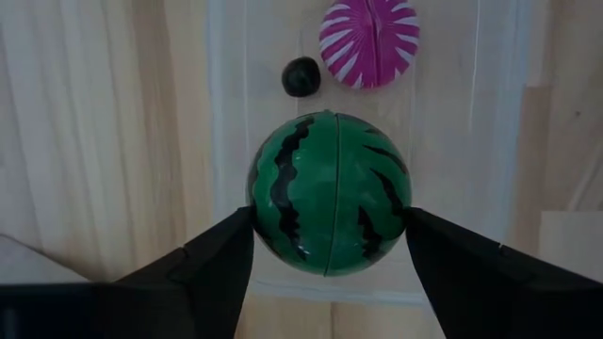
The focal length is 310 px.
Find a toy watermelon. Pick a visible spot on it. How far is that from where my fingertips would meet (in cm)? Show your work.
Where the fingertips would meet: at (331, 225), depth ≈ 11.0 cm
Toy watermelon: at (329, 193), depth ≈ 9.1 cm
Forward = object depth - fingertip depth = 9.1 - 11.0 = -1.9 cm
Right of the fingertips ≈ -0.3 cm
Down from the fingertips ≈ -1.3 cm
Distance = √(forward² + right² + down²) = √((-1.9)² + (-0.3)² + (-1.3)²) = 2.3 cm
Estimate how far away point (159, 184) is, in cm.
23.3
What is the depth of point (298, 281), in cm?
22.8
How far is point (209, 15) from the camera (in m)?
0.209
